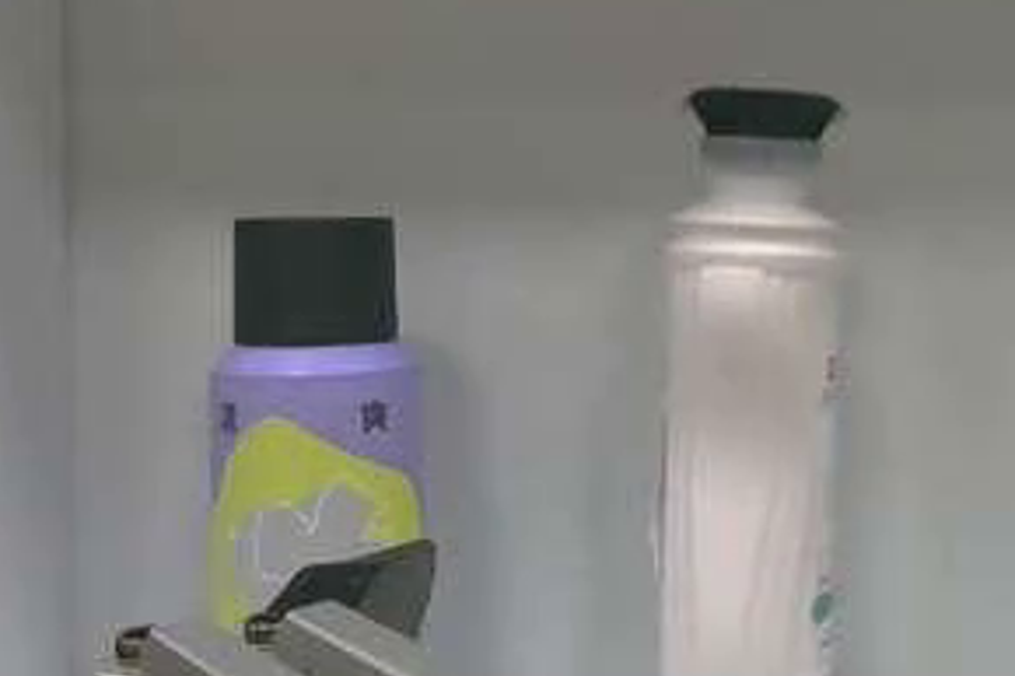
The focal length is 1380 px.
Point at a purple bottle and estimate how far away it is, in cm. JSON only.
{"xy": [313, 404], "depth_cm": 27.7}
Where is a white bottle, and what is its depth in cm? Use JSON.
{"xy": [747, 607], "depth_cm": 27.9}
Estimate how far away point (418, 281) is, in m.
0.345
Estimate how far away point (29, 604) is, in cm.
31.3
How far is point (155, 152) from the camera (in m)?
0.340
